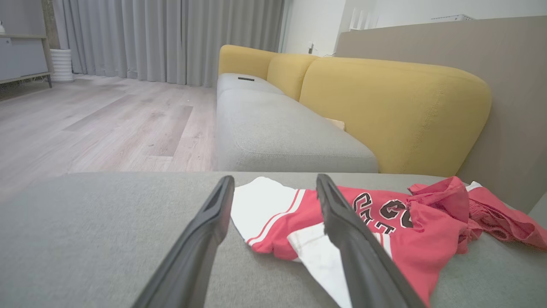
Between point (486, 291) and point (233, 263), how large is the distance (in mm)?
320

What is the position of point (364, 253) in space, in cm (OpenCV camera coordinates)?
(2.8, 2.7, 6.3)

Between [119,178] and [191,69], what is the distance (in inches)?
137.76

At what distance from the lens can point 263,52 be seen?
8.873ft

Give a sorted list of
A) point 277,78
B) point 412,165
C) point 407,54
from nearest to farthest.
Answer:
1. point 412,165
2. point 407,54
3. point 277,78

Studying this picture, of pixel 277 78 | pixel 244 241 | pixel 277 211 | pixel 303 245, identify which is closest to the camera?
pixel 303 245

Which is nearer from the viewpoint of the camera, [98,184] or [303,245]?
[303,245]

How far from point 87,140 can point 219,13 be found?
2.845 metres

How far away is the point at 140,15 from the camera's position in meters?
2.842

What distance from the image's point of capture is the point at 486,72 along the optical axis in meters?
0.746

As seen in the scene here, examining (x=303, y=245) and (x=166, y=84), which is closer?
(x=303, y=245)

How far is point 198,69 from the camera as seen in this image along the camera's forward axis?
335.7 centimetres

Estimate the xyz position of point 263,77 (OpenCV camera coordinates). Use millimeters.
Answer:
(-139, -1134, 2754)

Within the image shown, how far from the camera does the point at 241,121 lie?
0.822m

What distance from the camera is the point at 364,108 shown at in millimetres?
940

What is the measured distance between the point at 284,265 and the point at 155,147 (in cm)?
127.6

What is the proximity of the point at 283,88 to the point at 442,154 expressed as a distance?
5.110 ft

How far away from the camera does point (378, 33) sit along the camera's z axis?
1.306 m

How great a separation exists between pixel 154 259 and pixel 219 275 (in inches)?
2.90

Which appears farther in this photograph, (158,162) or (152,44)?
(152,44)

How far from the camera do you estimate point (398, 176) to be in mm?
559

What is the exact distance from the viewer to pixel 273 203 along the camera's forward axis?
0.338 metres

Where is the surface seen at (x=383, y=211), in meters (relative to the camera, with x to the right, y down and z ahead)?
(0.178, 0.078, 0.336)
